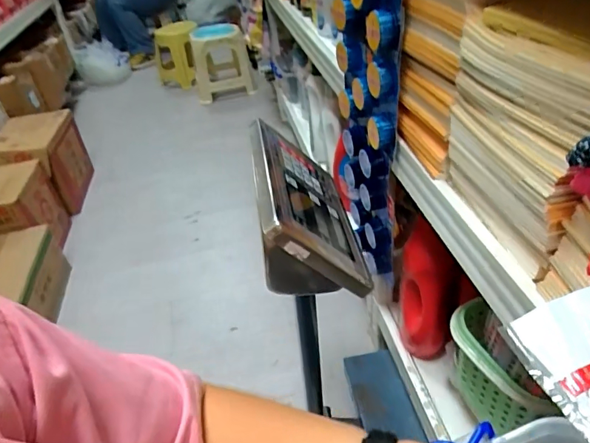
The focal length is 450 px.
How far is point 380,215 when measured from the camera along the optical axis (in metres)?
0.87

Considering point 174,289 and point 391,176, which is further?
point 174,289

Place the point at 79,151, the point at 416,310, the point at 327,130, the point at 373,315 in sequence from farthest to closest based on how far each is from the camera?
the point at 79,151 > the point at 327,130 > the point at 373,315 > the point at 416,310

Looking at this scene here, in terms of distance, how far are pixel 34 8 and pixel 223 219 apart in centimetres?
165.5

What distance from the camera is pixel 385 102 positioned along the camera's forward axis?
70.1 centimetres

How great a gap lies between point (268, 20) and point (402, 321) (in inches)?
65.47

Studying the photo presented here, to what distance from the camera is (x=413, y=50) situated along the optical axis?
59.2cm

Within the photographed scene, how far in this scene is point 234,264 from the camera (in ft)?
4.84

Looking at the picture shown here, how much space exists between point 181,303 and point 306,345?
22.32 inches

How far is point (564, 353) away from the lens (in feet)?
0.70

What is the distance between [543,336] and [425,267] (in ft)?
1.96

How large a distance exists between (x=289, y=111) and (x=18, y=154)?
1117 mm

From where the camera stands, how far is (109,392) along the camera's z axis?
0.27 metres

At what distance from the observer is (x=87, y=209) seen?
6.063 feet

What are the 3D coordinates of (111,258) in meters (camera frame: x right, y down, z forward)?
(-0.644, 0.129, 1.603)

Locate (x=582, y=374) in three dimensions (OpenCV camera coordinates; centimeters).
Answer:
(13.4, 7.1, 20.7)

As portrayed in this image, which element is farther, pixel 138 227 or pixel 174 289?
pixel 138 227

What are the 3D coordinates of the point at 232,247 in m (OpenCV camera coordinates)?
(-0.210, 0.087, 1.523)

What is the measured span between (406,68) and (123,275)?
1245mm

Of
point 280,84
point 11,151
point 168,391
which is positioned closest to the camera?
point 168,391

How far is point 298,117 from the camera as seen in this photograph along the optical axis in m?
2.08

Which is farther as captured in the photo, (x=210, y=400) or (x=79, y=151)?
(x=79, y=151)

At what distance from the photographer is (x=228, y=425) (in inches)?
12.92
